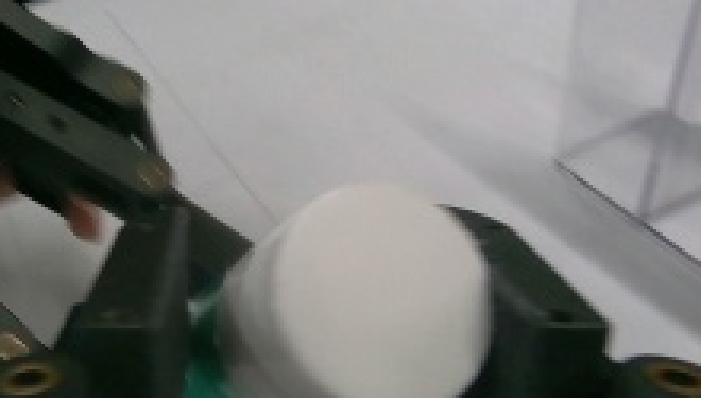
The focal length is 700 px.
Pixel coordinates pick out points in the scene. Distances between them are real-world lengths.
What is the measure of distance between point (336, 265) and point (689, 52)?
15.7 centimetres

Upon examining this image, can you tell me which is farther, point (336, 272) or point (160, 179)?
point (160, 179)

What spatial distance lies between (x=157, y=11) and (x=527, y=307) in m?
0.379

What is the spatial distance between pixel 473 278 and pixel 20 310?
0.674 ft

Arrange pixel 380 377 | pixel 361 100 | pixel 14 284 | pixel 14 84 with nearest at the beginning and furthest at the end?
pixel 380 377 < pixel 14 84 < pixel 14 284 < pixel 361 100

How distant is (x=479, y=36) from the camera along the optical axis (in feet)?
1.154

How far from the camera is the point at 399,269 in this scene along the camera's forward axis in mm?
82

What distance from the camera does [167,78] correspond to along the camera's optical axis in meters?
0.350

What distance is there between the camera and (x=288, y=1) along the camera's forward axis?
0.401 meters

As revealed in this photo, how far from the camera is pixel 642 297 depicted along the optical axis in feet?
0.729

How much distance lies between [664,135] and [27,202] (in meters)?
0.241

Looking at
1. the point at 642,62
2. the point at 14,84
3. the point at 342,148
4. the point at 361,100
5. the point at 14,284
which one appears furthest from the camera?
the point at 361,100

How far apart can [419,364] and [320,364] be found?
12mm

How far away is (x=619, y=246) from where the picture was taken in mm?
240

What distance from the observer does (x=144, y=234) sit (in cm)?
9.2

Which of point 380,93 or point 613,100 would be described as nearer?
point 613,100

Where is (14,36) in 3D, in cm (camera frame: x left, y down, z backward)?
(7.6, -3.7, -14.9)

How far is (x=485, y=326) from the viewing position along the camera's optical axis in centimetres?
8.4

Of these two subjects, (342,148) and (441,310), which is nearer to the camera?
(441,310)

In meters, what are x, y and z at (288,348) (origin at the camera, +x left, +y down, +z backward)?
(0.007, 0.016, -0.075)

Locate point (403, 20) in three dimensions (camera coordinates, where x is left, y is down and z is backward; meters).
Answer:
(-0.025, -0.092, -0.370)

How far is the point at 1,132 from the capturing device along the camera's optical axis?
145 millimetres

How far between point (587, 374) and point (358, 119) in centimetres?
23.9
